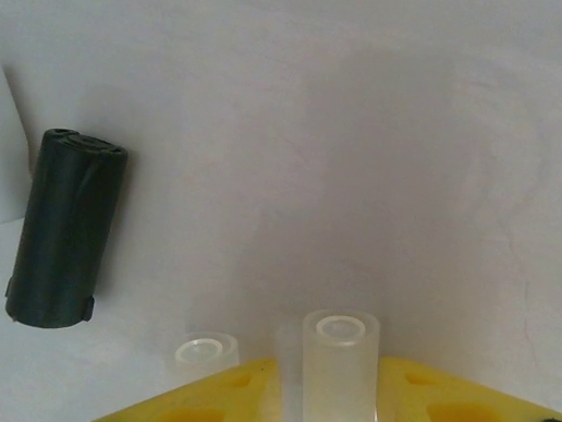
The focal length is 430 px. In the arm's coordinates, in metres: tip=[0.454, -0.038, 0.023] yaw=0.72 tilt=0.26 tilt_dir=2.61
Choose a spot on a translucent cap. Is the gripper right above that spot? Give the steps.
Translucent cap: at (340, 378)
Going straight down, the gripper lands at: (327, 379)
Offset right in the image ≈ 0.003 m
Offset up in the image ≈ 0.002 m
Image right, in the arm's axes = (cos(yaw), sin(yaw)) = (cos(0.72), sin(0.72)) = (0.752, 0.659)
Image up, in the arm's axes = (-sin(yaw), cos(yaw)) = (-0.659, 0.752)
Move = offset right × image right + offset up × image up = 0.003 × (0.752, 0.659) + 0.002 × (-0.659, 0.752) = (0.001, 0.003) m
Target = tip + move = (0.454, -0.038) + (0.001, 0.003) = (0.455, -0.035) m
Distance to move = √(0.001² + 0.003²) = 0.003 m
Lined up (within 0.02 m)? 0.003 < 0.02, so yes
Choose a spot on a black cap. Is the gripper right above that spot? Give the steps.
Black cap: at (64, 226)
Going straight down, the gripper lands at: (327, 379)
Offset right in the image ≈ -0.048 m
Offset up in the image ≈ 0.037 m
Image right, in the arm's axes = (cos(yaw), sin(yaw)) = (cos(0.72), sin(0.72)) = (0.752, 0.659)
Image up, in the arm's axes = (-sin(yaw), cos(yaw)) = (-0.659, 0.752)
Move = offset right × image right + offset up × image up = -0.048 × (0.752, 0.659) + 0.037 × (-0.659, 0.752) = (-0.060, -0.004) m
Target = tip + move = (0.454, -0.038) + (-0.060, -0.004) = (0.394, -0.042) m
Distance to move = √((-0.060)² + (-0.004)²) = 0.060 m
Lined up (within 0.02 m)? 0.060 ≥ 0.02, so no
